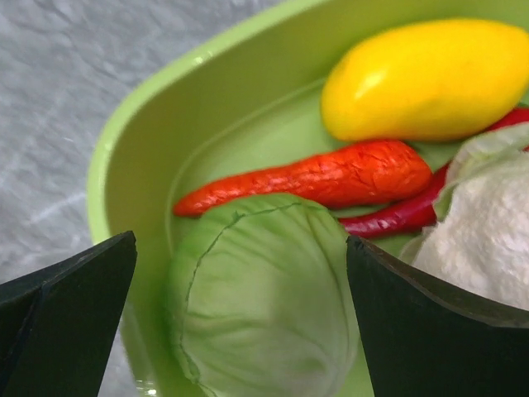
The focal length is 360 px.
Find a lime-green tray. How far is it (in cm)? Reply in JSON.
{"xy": [220, 119], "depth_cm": 20.7}
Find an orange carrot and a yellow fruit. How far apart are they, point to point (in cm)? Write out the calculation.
Orange carrot: at (373, 173), depth ~ 19.1 cm
Yellow fruit: at (436, 76), depth ~ 17.9 cm
Gap across the image ~ 5.6 cm
Depth gap = 19.1 - 17.9 = 1.2 cm
Straight-line distance = sqrt(gap across the image**2 + depth gap**2) = sqrt(5.6**2 + 1.2**2) = 5.7 cm
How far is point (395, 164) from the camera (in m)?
0.19
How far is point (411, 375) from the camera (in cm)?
8.7
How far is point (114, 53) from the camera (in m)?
0.25
